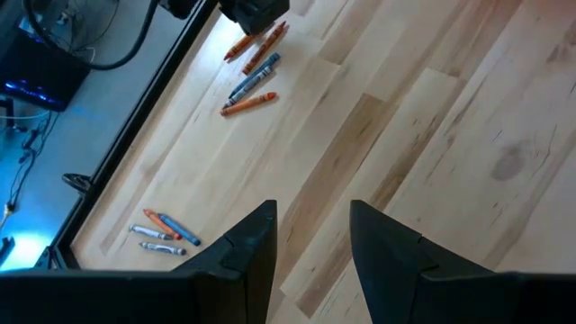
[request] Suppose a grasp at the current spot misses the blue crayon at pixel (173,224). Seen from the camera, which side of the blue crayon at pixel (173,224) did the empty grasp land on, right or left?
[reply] right
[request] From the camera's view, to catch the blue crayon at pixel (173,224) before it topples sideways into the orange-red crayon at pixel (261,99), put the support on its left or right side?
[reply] right
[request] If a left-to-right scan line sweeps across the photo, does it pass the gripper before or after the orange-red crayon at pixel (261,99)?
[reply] after
